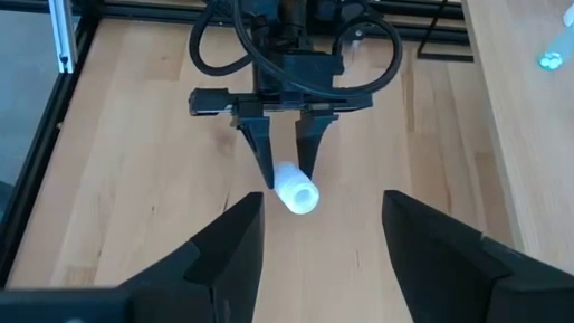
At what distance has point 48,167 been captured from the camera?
466 mm

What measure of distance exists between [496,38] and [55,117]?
1.860 feet

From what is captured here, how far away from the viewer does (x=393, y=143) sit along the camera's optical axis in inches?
19.48

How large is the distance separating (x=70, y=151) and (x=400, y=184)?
1.439 feet

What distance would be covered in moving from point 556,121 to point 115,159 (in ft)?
1.678

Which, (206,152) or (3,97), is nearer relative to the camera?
(206,152)

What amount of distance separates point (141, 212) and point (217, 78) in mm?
216

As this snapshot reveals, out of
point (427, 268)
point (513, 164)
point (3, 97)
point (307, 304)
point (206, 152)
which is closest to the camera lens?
point (427, 268)

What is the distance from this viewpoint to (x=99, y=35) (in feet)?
1.800

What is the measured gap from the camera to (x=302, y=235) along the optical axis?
442 millimetres

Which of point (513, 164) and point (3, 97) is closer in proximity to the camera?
point (513, 164)

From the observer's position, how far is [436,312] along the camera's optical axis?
80mm

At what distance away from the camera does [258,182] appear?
0.467 metres

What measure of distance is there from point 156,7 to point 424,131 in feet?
1.478

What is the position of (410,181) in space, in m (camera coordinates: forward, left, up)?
(0.474, -0.164, -0.026)

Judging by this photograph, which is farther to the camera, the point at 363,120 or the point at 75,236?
the point at 363,120

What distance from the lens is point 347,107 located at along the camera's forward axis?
0.356 metres

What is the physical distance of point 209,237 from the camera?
0.073 meters

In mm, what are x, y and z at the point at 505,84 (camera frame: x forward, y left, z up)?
(361, -227, 80)

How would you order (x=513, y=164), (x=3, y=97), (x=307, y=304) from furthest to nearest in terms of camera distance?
(x=3, y=97)
(x=307, y=304)
(x=513, y=164)

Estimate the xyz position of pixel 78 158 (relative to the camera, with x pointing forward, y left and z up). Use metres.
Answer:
(0.472, 0.274, 0.005)

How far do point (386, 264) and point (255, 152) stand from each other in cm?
21.6

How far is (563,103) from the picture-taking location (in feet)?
1.163
